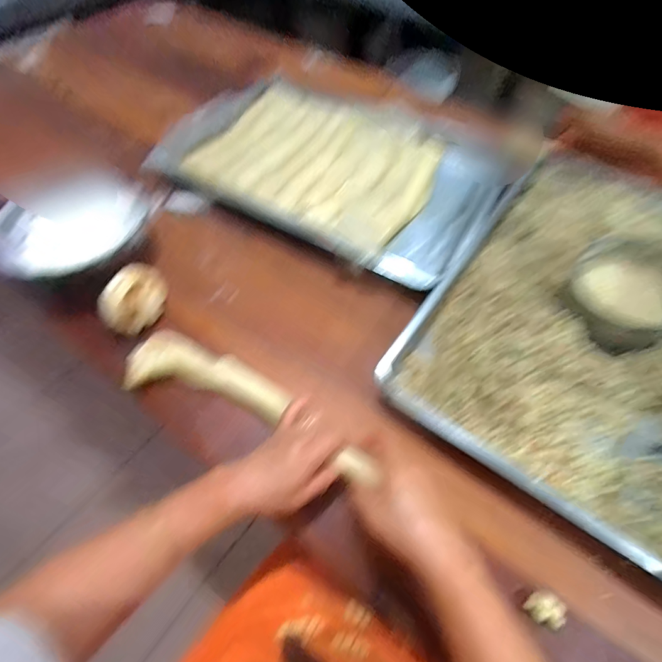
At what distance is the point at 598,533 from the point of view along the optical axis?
0.380 meters

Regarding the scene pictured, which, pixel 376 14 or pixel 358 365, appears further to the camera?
pixel 376 14

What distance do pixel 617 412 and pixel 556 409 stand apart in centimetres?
8.5

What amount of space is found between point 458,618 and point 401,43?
1.881 meters

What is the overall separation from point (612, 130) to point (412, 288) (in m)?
0.548

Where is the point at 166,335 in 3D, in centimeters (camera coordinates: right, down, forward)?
(-22.9, 0.7, 50.6)

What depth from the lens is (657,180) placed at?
2.137ft

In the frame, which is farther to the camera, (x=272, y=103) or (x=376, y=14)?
(x=376, y=14)

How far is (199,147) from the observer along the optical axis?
0.752 metres

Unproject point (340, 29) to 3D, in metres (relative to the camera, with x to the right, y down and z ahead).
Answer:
(0.040, -1.240, 1.489)

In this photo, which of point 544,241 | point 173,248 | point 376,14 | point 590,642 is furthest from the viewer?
point 376,14

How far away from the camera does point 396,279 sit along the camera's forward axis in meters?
0.557

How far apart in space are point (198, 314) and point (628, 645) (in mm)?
647

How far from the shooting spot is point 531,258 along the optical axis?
21.54 inches

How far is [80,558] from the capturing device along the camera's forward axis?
1.027 ft

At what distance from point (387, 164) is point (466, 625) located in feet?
2.307

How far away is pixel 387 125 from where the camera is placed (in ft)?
2.491

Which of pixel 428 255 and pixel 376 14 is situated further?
pixel 376 14

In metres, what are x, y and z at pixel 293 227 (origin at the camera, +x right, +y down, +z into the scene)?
(-0.066, -0.181, 0.630)

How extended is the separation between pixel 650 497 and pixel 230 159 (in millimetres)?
855

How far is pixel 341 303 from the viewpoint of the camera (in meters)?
0.570

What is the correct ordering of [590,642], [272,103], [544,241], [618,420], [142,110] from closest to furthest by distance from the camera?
1. [590,642]
2. [618,420]
3. [544,241]
4. [272,103]
5. [142,110]

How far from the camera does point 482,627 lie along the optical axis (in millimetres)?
281
